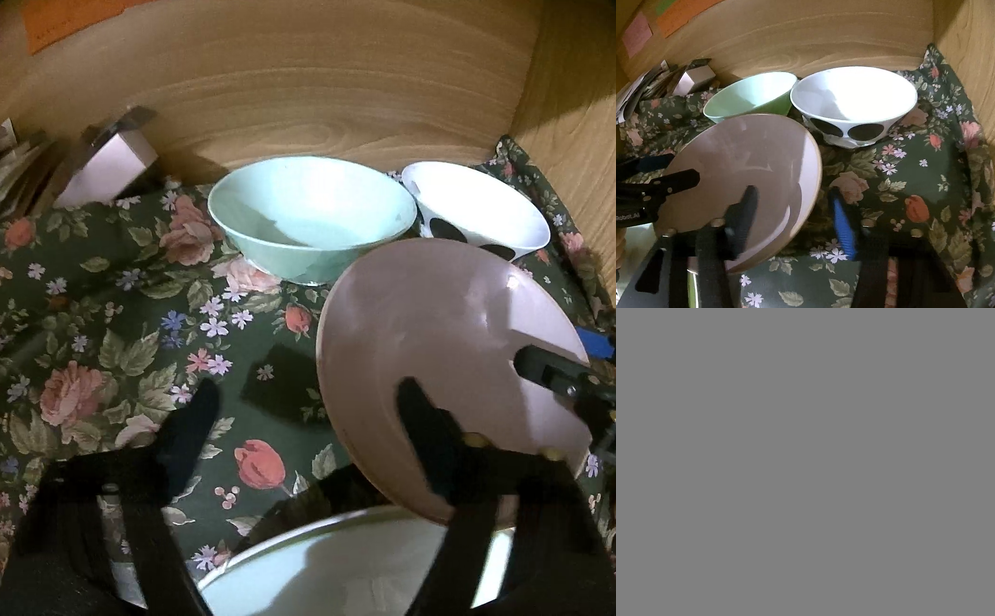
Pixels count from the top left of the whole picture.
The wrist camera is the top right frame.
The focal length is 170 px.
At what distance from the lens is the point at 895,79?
180 millimetres

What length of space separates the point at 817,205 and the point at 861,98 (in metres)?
0.160

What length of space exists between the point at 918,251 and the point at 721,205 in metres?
0.169

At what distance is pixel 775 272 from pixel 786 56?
0.308 meters

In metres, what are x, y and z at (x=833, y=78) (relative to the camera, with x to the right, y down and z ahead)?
(0.042, -0.108, 0.227)

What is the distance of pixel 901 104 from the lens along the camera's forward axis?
163 mm

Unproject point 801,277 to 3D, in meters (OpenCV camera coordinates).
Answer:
(-0.001, 0.094, 0.105)

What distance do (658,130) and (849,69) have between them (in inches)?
14.80

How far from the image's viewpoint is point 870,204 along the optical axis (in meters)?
0.139

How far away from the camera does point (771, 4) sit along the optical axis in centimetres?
18.5

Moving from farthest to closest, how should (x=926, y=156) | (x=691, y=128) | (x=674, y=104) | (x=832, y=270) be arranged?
(x=691, y=128)
(x=674, y=104)
(x=926, y=156)
(x=832, y=270)

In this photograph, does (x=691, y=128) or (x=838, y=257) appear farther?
(x=691, y=128)

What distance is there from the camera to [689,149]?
0.524ft

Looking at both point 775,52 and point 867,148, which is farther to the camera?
point 775,52

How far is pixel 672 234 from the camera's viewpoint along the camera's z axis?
57 mm

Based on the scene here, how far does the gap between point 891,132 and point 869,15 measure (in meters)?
0.188

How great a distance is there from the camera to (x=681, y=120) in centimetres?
25.7

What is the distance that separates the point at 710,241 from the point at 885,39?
324 mm

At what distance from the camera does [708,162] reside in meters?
0.169

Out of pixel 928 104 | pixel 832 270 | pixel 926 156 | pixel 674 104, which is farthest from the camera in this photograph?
pixel 674 104

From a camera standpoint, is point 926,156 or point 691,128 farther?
point 691,128

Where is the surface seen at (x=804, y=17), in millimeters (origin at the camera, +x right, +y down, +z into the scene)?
(4, -213, 202)

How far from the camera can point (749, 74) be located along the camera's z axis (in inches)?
11.66
